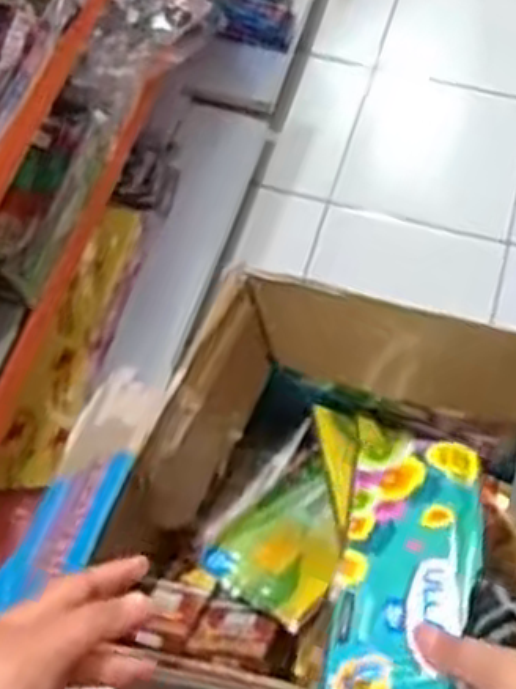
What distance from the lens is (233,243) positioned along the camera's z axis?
1586 mm

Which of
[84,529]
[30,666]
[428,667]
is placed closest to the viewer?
[30,666]

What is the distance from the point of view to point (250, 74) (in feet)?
5.23

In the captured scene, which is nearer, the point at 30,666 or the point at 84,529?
the point at 30,666

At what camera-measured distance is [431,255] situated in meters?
1.61

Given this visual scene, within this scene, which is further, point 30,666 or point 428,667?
point 428,667

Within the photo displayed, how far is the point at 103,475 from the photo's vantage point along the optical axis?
706mm

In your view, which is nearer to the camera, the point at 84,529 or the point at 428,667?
the point at 428,667

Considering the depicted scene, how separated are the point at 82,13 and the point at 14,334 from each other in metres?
0.38

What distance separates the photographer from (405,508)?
2.242 feet

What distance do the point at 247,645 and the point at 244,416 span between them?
170 mm

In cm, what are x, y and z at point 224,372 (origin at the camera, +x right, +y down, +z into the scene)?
(-2.4, 1.8, 76.6)

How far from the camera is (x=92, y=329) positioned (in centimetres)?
144.1

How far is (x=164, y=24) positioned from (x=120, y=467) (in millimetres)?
809

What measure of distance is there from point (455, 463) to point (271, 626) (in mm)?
170

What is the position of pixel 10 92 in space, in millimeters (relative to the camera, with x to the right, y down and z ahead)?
(-250, -255, 1027)

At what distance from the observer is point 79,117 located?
3.919 ft

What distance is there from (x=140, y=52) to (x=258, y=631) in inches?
32.48

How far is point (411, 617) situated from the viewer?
59.0 centimetres

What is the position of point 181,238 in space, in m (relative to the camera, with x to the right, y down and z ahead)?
(-0.115, -0.163, 1.556)

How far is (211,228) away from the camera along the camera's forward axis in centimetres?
157.8

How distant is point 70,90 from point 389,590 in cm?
78.1

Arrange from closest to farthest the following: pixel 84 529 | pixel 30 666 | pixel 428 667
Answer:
pixel 30 666 < pixel 428 667 < pixel 84 529
